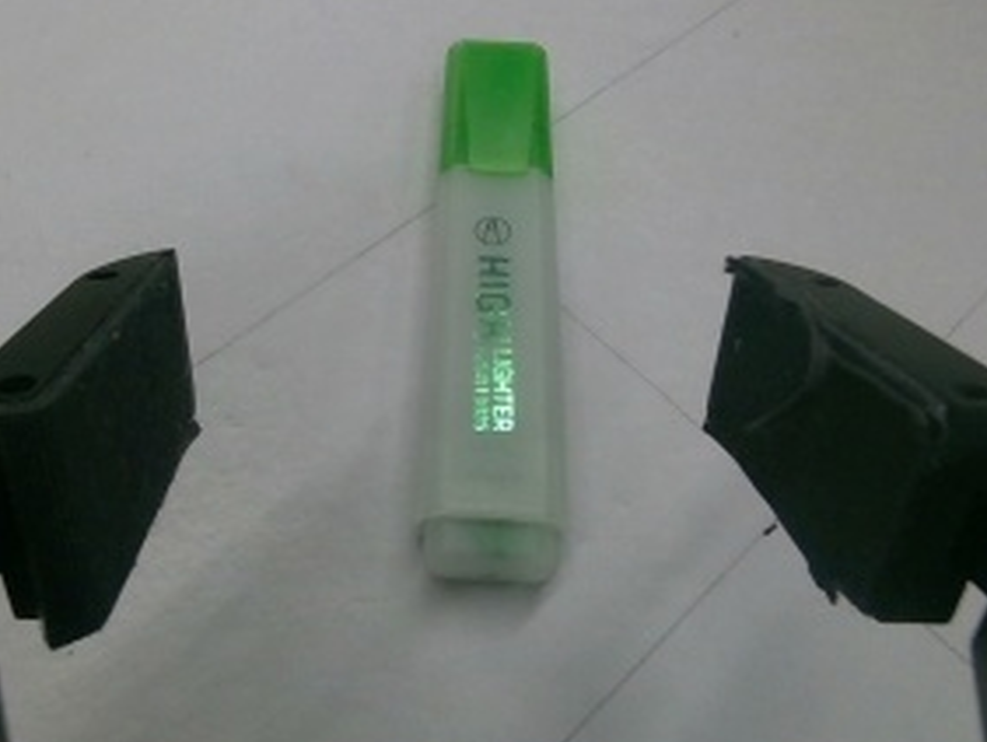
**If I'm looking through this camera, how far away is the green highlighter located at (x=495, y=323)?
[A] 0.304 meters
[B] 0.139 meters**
[B]

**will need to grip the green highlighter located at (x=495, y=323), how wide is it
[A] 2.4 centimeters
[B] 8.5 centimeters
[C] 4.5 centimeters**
[A]

